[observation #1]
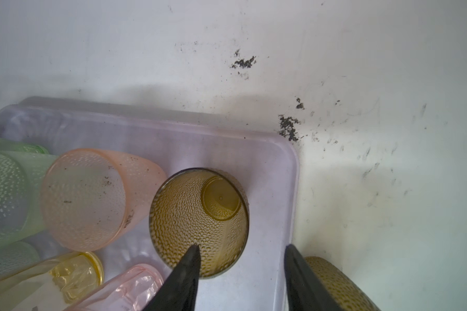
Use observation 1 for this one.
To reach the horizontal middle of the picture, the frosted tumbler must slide right.
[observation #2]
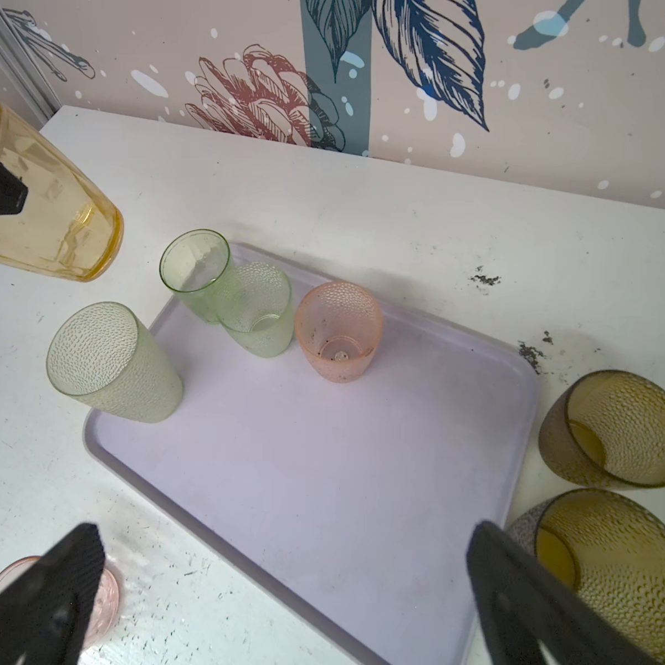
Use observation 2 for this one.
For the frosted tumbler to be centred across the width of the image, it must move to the right.
